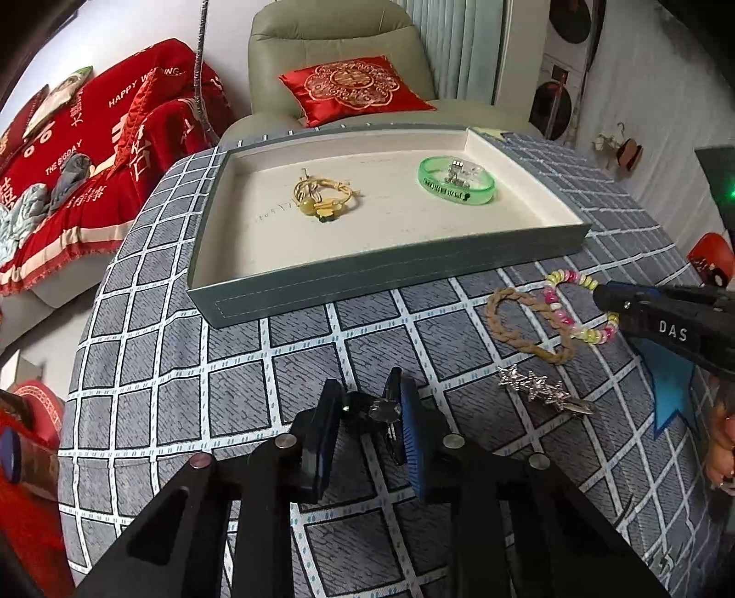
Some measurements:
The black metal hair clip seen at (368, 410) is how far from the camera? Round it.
Around 11 cm.
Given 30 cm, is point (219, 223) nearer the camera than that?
Yes
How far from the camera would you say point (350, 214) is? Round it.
Roughly 21 cm from the viewpoint.
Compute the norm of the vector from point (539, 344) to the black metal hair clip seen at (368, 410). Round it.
~11 cm
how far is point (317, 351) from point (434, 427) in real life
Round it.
About 8 cm apart.
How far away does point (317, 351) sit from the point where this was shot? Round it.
Estimated at 14 cm.
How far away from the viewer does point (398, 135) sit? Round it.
Roughly 28 cm from the viewpoint.
